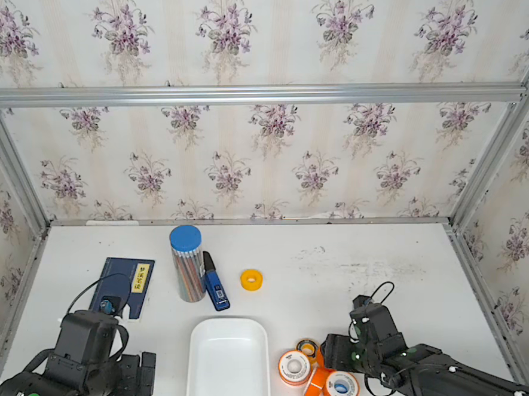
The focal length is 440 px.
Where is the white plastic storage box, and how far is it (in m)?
(228, 378), 0.928 m
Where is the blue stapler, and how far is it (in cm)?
(217, 294), 103.1 cm
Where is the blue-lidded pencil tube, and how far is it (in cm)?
(186, 240), 93.6 cm
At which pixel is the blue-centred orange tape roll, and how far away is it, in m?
(341, 388), 0.911 m
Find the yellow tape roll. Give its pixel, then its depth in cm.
(251, 280), 110.3 cm
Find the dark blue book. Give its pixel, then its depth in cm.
(137, 270), 111.3 cm
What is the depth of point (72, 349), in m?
0.521
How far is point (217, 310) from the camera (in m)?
1.043
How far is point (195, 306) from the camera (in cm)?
105.5
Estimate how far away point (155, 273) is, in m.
1.116
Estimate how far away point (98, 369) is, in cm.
58.8
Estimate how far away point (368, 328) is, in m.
0.725
